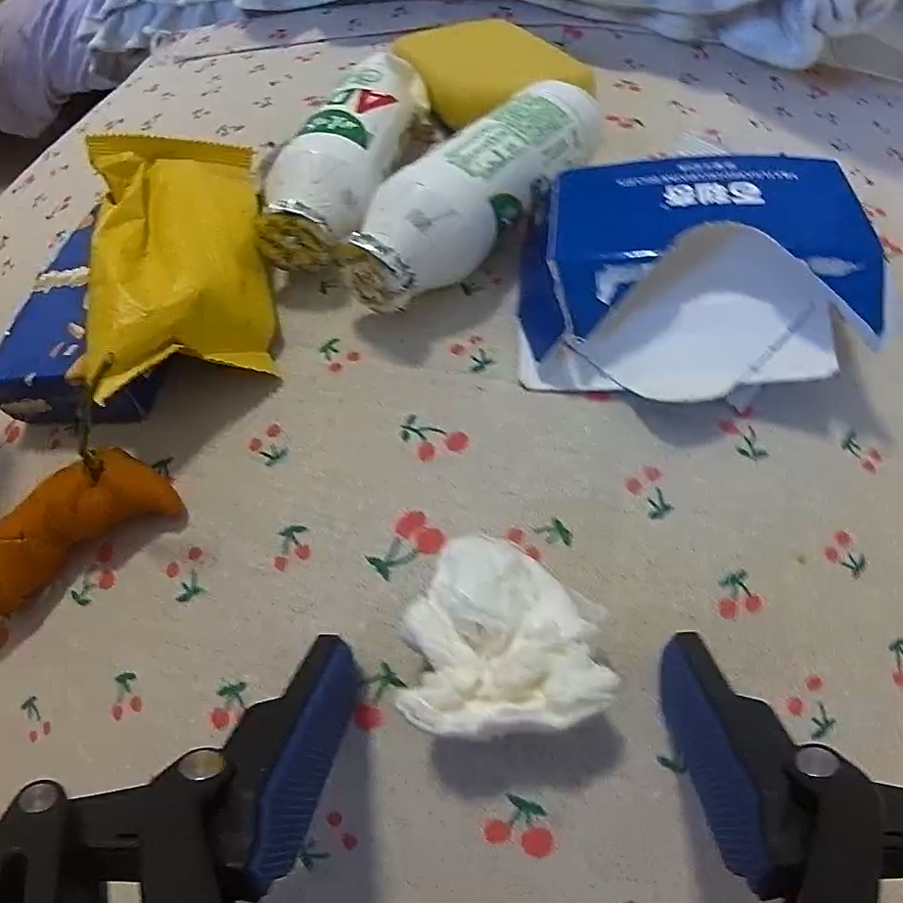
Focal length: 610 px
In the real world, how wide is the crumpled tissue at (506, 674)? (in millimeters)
Around 36 millimeters, I'd say.

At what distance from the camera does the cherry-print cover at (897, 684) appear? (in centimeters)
11.9 centimeters.

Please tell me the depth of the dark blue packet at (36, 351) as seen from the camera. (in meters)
Roughly 0.137 meters.

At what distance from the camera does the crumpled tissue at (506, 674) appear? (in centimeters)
About 10.7 centimeters from the camera.

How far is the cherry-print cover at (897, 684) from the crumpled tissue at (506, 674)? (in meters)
That's roughly 0.096 meters.

